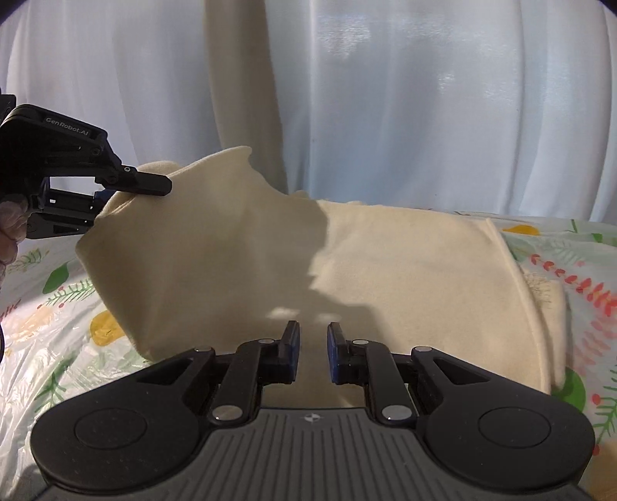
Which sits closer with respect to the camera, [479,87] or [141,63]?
[479,87]

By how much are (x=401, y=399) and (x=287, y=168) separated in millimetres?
432

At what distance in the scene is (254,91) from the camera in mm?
379

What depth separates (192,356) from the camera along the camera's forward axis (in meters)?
0.081

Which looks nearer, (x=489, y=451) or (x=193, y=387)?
(x=489, y=451)

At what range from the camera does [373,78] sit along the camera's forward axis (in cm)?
33.2

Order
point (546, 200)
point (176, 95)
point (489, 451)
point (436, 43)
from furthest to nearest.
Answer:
1. point (176, 95)
2. point (546, 200)
3. point (436, 43)
4. point (489, 451)

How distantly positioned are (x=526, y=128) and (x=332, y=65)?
0.292 m

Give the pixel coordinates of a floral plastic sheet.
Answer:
[50, 347]

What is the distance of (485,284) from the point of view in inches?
8.41

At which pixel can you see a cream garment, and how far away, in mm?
(386, 277), 245 mm

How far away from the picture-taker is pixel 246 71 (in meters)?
0.358

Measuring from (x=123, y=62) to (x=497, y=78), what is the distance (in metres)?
0.622

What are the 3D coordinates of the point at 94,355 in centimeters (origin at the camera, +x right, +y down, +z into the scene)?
(-19.2, 8.1, 19.0)

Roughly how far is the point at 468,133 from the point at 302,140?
24.9 cm

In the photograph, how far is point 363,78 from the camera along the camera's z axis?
1.097 ft

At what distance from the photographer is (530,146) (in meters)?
0.313

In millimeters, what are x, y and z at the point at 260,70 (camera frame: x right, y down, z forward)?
(-80, -286, 358)

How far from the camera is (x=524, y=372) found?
0.139 metres
